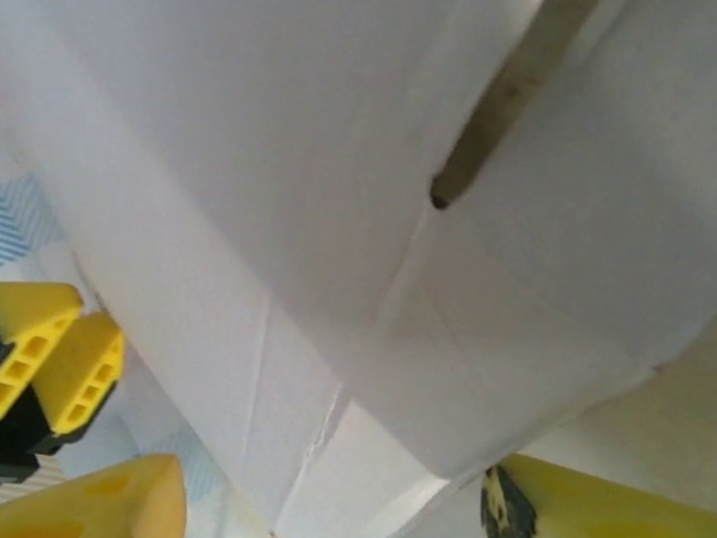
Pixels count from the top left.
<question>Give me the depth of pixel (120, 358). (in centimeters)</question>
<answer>The camera is 30.0 cm from pixel (120, 358).</answer>
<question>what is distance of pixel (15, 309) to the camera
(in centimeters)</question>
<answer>Estimated at 24.3 cm.</answer>
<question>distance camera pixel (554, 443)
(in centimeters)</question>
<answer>Looks like 10.3 cm.</answer>
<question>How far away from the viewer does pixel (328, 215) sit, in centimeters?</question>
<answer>It's about 11.9 cm away.</answer>
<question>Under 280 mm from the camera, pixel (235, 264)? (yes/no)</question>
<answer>Yes.</answer>
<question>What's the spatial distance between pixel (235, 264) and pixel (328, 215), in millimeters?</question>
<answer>Around 49 mm.</answer>
